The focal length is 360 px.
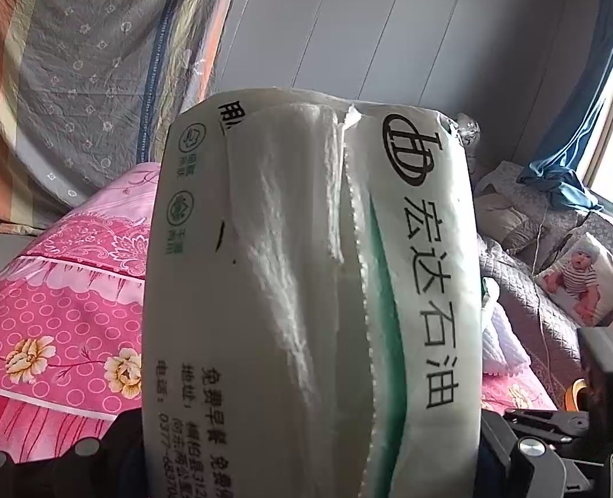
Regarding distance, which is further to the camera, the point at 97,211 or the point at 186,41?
the point at 186,41

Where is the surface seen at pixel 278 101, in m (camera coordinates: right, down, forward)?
(-0.007, -0.039, 0.090)

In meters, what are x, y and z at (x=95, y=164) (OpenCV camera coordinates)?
(-0.918, -0.387, 1.336)

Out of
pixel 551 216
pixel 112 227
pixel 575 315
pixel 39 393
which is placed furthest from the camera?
pixel 551 216

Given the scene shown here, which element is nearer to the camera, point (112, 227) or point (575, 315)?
point (112, 227)

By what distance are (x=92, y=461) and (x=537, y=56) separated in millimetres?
3110

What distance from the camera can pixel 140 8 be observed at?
108.9cm

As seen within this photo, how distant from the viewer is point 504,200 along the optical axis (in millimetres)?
1905

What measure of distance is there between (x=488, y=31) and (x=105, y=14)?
7.558ft

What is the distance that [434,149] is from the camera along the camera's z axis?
0.316 ft

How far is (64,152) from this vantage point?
1265 mm

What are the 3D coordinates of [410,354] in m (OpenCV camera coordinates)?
(0.024, 0.024, 0.077)

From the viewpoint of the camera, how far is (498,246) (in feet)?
5.377

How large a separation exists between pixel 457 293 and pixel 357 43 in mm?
2165

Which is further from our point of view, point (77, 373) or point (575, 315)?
point (575, 315)

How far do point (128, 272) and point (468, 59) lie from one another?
8.063 feet

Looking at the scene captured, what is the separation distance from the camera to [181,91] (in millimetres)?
1313

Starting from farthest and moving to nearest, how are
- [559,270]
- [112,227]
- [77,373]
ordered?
[559,270] > [112,227] > [77,373]

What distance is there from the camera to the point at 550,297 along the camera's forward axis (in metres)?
1.288

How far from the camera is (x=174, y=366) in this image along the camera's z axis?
75 mm

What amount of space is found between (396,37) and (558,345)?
1.887m

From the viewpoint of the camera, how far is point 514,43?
1962 mm

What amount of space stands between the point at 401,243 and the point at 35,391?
26.9cm
